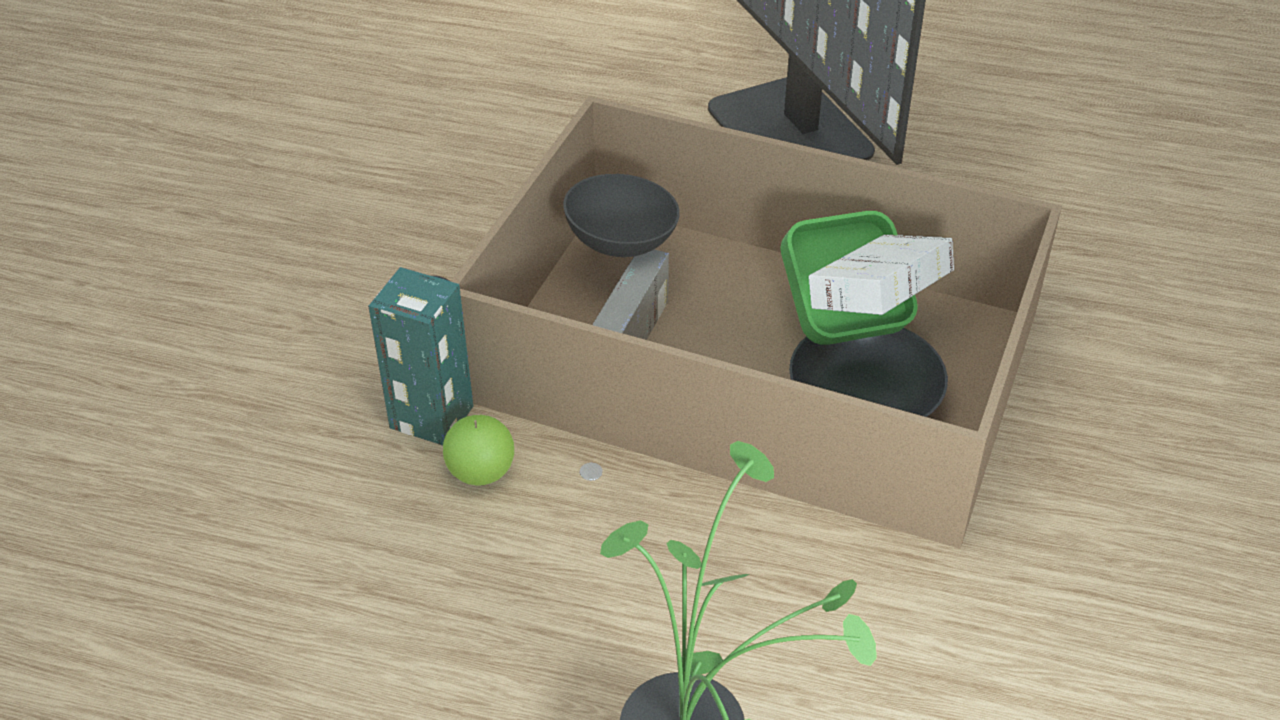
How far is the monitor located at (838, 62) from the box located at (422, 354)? 0.70 m
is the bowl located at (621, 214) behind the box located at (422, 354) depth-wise Yes
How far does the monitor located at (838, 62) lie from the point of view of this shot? 1.95 m
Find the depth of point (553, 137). 2.14 m
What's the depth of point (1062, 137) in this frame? 2.14 m
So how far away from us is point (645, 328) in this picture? 1.82 m
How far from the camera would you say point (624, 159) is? 1.95 m
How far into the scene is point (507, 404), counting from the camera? 1.74 m
